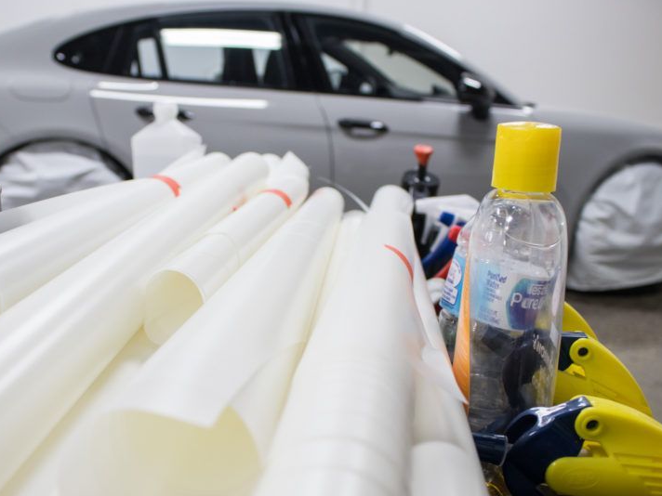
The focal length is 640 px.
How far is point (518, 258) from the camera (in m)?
0.634
